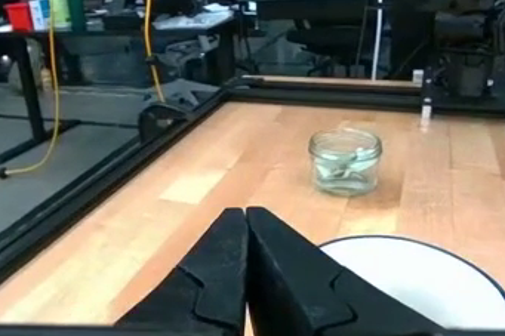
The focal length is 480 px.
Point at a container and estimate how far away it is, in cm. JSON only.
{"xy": [345, 148], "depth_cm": 48.5}
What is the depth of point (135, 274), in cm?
38.9
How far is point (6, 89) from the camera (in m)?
4.643
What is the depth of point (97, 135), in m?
3.327
